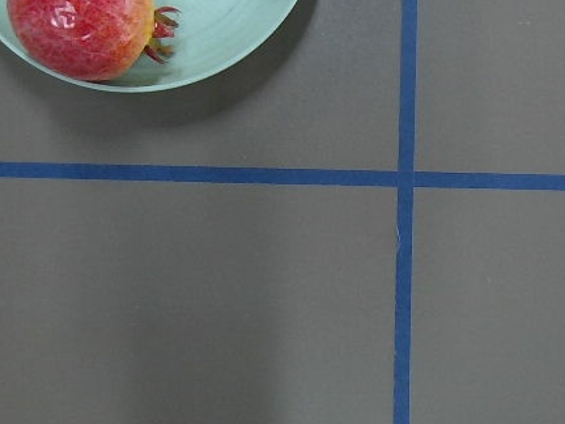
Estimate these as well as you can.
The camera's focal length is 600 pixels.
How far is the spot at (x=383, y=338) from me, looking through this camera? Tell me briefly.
381mm.
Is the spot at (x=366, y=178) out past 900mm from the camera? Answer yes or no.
no
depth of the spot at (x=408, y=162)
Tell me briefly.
Roughly 385mm.
